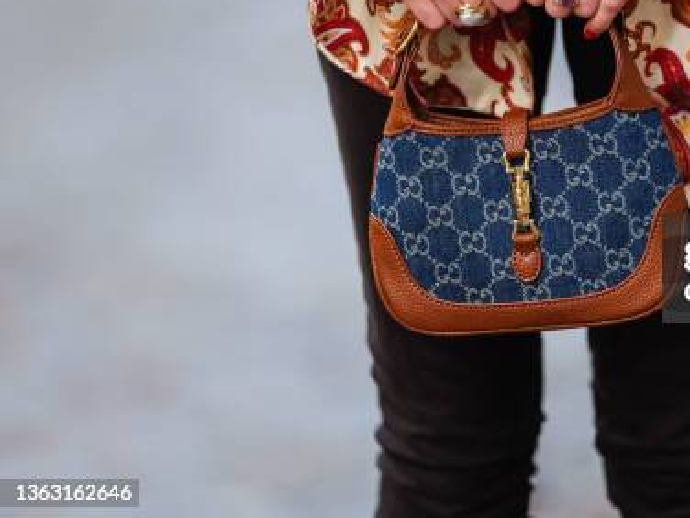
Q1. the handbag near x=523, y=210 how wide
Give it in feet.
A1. 0.6 ft

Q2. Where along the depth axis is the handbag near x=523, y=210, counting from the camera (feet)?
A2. 4.6 ft

